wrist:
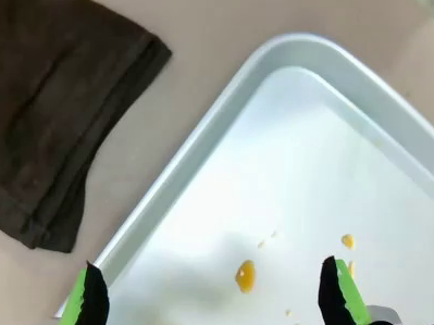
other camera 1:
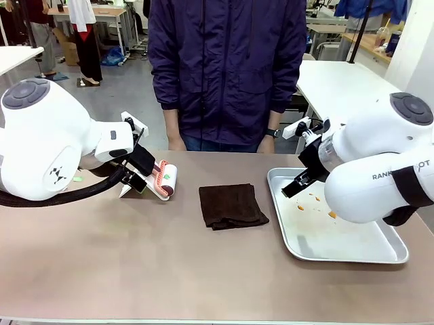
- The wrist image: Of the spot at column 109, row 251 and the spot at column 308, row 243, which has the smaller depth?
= spot at column 109, row 251
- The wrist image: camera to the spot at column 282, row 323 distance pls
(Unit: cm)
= 24.6
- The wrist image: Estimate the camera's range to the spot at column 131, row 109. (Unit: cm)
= 24.9
